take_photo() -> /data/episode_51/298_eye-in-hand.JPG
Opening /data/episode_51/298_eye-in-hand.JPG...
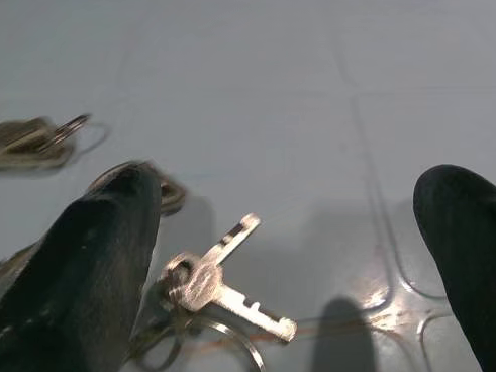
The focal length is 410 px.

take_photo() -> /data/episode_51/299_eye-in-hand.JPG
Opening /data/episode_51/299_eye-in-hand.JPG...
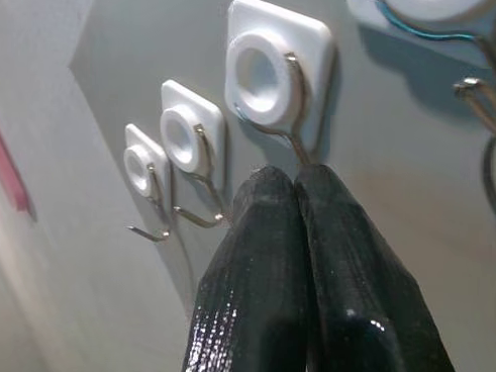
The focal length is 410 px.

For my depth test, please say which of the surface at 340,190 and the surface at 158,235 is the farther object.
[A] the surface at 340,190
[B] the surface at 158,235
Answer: [B] the surface at 158,235
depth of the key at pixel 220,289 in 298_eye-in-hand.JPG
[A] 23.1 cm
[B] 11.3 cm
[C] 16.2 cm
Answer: [B] 11.3 cm
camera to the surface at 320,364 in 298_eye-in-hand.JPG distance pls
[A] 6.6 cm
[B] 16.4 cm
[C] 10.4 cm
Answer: [C] 10.4 cm
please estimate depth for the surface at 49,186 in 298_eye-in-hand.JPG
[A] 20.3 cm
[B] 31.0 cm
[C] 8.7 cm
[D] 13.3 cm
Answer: [D] 13.3 cm
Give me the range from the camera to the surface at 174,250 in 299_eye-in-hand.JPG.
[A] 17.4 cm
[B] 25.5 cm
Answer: [B] 25.5 cm
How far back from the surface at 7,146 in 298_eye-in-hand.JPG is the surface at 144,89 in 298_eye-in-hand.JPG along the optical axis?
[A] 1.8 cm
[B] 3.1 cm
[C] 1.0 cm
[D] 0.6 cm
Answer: [B] 3.1 cm
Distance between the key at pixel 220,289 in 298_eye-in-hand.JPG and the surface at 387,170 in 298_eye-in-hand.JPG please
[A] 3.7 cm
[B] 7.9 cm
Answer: [B] 7.9 cm
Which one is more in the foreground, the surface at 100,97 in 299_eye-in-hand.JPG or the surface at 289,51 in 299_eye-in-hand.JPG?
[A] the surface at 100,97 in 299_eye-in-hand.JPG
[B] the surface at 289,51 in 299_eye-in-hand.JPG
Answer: [B] the surface at 289,51 in 299_eye-in-hand.JPG
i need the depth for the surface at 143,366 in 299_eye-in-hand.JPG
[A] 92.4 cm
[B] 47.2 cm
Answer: [B] 47.2 cm
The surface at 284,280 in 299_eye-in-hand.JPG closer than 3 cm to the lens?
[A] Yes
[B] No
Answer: [B] No
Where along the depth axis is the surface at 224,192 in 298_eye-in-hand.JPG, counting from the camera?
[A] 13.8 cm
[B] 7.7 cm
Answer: [A] 13.8 cm
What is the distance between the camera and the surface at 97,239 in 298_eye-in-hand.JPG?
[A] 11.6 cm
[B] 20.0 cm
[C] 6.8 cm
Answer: [C] 6.8 cm
